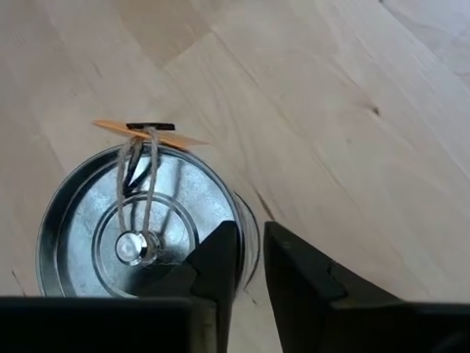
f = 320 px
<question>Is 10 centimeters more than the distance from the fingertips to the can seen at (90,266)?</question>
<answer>Yep.</answer>
